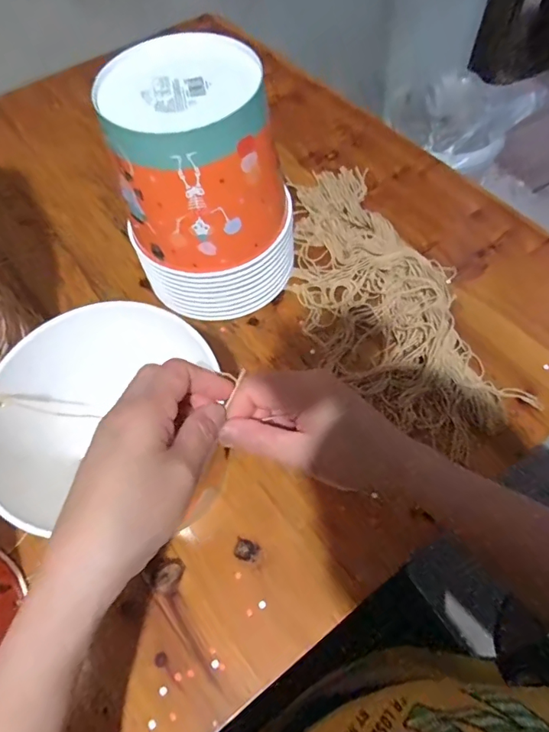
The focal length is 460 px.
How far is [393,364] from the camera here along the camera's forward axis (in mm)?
434

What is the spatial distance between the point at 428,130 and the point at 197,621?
111.9 cm

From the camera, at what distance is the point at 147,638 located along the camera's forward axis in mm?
356

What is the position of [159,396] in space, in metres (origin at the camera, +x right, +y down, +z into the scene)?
(-0.061, 0.016, 0.242)

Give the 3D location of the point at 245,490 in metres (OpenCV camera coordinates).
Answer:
(-0.025, 0.110, 0.403)

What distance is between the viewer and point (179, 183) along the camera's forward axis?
13.82 inches

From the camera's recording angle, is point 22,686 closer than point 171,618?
Yes

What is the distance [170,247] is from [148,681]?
1.145ft

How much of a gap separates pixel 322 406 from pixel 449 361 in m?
0.210

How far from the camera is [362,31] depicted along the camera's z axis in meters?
1.066

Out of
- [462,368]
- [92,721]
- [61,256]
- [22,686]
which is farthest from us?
[61,256]

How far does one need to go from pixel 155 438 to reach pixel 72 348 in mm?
146

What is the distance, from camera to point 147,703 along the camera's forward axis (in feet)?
1.097

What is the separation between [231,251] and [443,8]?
3.598ft

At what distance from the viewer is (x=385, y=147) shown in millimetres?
604

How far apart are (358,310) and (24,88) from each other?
2.148 feet

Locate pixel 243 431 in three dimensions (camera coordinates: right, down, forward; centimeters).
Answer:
(-1.9, 4.0, 28.2)

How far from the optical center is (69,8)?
0.701 meters

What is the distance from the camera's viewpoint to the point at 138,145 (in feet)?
1.093

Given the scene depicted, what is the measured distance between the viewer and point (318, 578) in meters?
0.368

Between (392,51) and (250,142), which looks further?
(392,51)

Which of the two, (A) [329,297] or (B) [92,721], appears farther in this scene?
(A) [329,297]

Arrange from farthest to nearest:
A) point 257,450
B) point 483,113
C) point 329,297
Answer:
point 483,113 → point 329,297 → point 257,450
